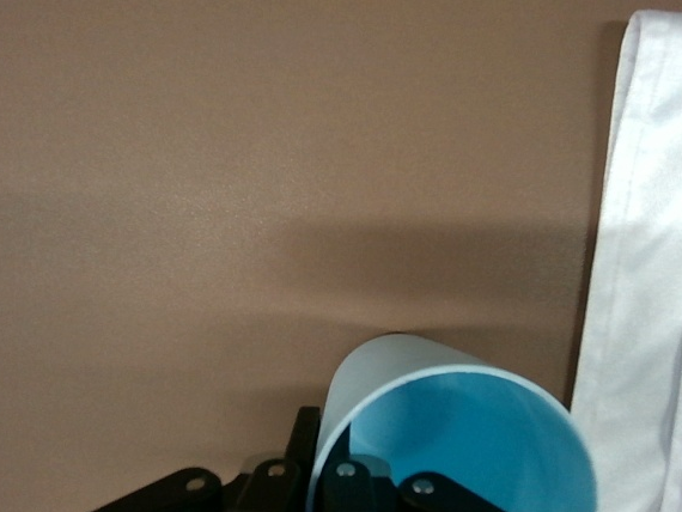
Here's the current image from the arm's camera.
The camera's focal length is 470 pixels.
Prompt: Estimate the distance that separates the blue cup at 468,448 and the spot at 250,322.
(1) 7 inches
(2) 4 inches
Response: (2)

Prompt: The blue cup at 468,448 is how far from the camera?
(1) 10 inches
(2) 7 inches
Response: (2)

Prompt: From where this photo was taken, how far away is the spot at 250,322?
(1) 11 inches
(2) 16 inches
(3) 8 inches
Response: (3)

